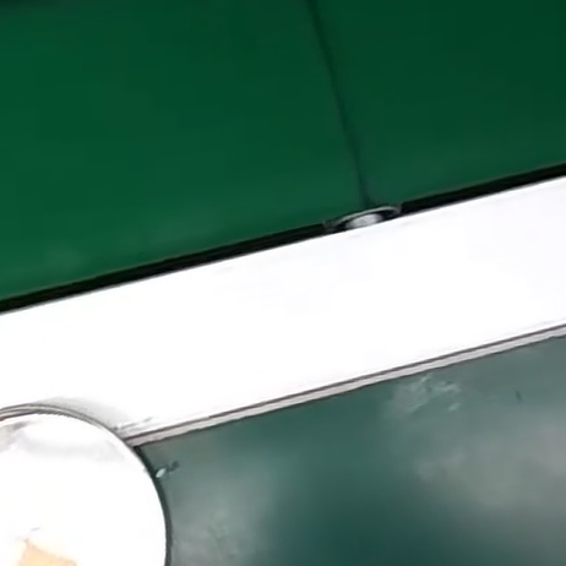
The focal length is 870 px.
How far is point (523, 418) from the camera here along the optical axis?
0.783ft

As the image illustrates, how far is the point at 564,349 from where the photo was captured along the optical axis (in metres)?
0.238

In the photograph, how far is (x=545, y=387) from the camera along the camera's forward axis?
0.238m

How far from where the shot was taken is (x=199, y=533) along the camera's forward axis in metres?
0.226

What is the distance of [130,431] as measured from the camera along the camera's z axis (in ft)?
0.754

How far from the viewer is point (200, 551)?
225 millimetres

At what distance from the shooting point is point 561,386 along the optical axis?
9.36 inches

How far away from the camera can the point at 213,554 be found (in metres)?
0.225
